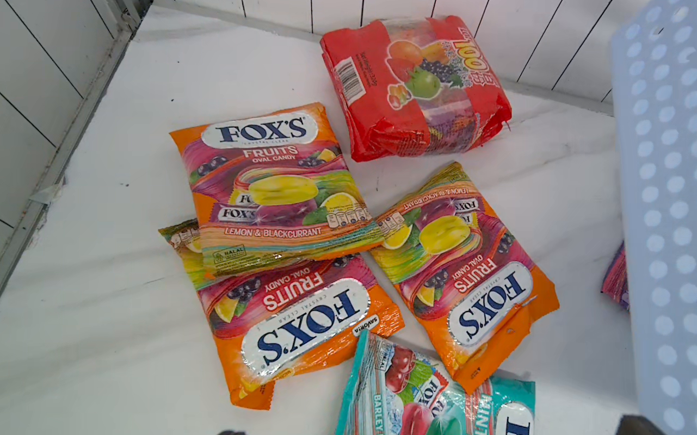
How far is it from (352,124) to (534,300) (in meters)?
0.222

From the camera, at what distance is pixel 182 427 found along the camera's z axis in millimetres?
275

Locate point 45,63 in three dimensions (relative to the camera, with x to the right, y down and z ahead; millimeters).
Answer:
(-263, -127, 383)

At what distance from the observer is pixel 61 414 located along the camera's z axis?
0.277m

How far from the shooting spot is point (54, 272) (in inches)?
12.49

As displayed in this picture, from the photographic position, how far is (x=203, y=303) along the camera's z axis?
0.287 meters

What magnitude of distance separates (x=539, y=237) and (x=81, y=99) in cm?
46.5

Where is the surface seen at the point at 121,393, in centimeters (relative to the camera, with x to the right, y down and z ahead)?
(-15.6, 11.7, 28.3)

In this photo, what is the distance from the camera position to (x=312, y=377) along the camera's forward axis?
29.2 cm

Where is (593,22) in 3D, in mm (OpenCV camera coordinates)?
(265, -197, 366)

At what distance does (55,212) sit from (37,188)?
0.110ft

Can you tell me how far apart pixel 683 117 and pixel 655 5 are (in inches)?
3.27

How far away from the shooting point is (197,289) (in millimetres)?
292

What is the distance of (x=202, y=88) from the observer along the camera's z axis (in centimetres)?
40.3

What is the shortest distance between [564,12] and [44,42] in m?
0.496

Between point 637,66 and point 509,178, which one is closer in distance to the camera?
point 637,66

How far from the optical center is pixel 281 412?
281mm

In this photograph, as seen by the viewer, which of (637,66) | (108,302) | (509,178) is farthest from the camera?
(509,178)

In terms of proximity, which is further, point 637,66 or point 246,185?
point 246,185

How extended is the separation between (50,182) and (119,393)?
0.182m

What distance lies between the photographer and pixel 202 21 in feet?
1.440

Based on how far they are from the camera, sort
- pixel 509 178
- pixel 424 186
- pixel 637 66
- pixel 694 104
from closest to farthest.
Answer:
pixel 694 104, pixel 637 66, pixel 424 186, pixel 509 178

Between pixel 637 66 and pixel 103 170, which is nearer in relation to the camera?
pixel 637 66
